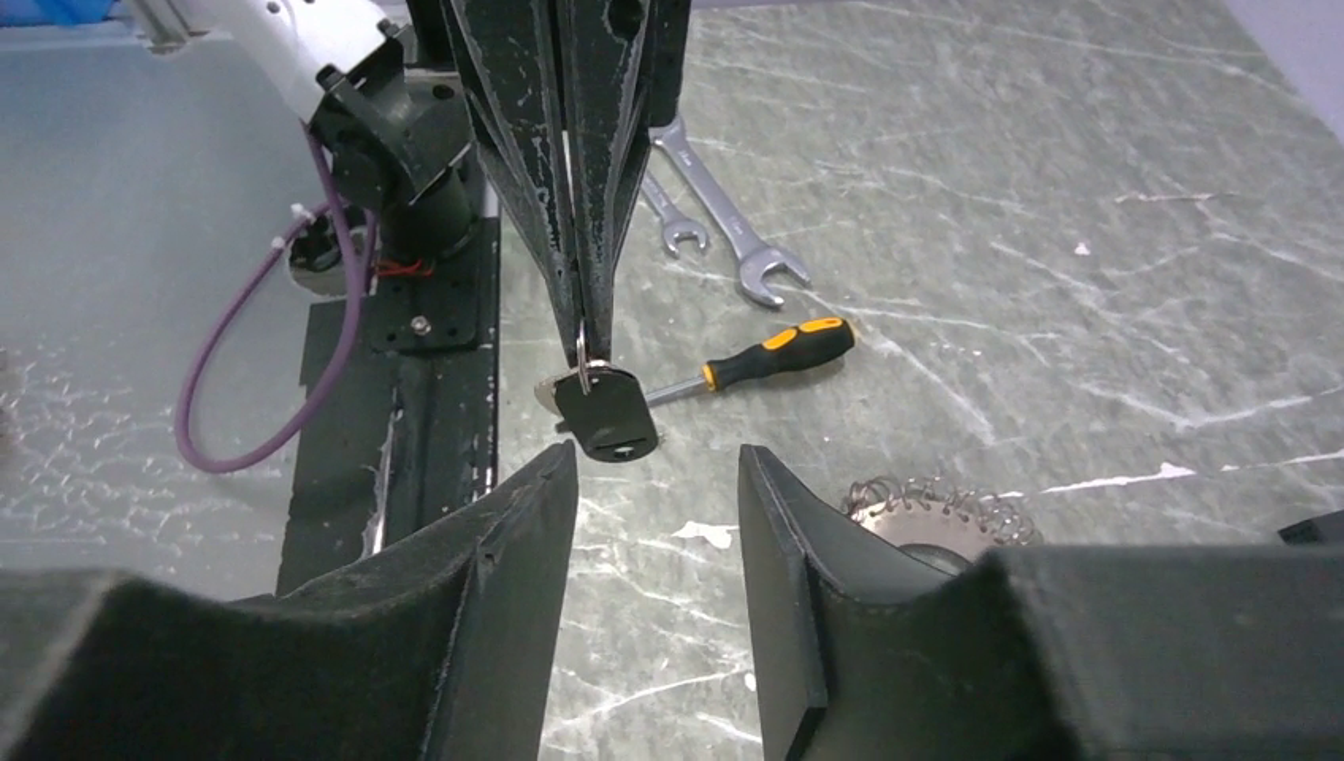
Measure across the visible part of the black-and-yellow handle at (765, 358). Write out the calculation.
Real size ~ 9.9 cm
Opposite edges: (706, 379), (852, 330)
Size in pixels = sqrt((852 - 706)**2 + (379 - 330)**2) = 154 px
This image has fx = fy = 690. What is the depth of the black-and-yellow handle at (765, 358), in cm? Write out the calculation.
Distance from the camera = focal length * real size / size in pixels = 690 * 9.9 / 154 = 44.4 cm
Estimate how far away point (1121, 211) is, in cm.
53.4
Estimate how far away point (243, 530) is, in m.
0.396
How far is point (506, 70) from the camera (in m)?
0.148
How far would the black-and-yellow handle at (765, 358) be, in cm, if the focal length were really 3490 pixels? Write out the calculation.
Distance from the camera = focal length * real size / size in pixels = 3490 * 9.9 / 154 = 224.4 cm
